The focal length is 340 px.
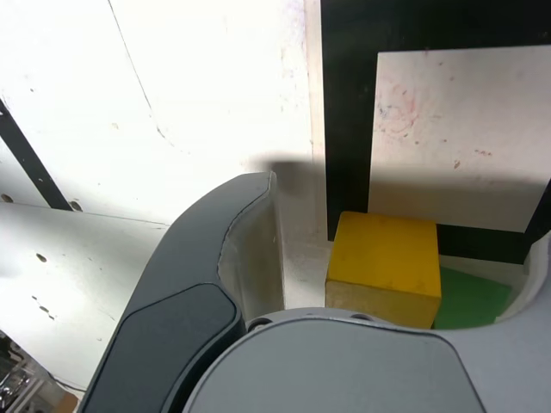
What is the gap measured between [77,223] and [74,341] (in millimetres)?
255

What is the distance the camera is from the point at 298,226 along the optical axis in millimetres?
169

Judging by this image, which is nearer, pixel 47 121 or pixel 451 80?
pixel 451 80

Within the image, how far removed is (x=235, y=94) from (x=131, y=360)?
0.103 metres

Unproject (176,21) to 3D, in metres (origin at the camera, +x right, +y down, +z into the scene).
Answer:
(-0.035, -0.068, 0.121)

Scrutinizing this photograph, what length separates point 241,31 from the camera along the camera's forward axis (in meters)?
0.117

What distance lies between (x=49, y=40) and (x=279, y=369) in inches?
6.44

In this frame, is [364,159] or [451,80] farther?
[364,159]

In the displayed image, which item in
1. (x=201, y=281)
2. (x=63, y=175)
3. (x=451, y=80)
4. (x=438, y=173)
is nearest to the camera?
(x=201, y=281)

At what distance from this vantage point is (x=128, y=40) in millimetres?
132

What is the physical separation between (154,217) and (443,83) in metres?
0.162

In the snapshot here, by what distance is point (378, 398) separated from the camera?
0.162 feet

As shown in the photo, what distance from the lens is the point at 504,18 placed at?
9.4cm

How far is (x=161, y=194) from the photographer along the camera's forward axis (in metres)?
0.185

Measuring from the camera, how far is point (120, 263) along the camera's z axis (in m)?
0.248

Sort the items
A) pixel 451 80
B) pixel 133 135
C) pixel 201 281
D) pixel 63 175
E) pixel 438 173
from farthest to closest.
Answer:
pixel 63 175
pixel 133 135
pixel 438 173
pixel 451 80
pixel 201 281

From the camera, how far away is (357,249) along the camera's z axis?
13.7 cm

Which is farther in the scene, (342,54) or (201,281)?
(342,54)

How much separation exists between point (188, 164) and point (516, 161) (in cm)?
13.5

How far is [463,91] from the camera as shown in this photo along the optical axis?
10.8 cm

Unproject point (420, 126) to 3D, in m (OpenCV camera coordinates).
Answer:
(0.053, -0.029, 0.119)

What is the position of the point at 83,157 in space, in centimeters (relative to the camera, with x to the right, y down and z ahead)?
(-10.5, -2.7, 18.5)

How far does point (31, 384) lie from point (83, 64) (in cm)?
314.4
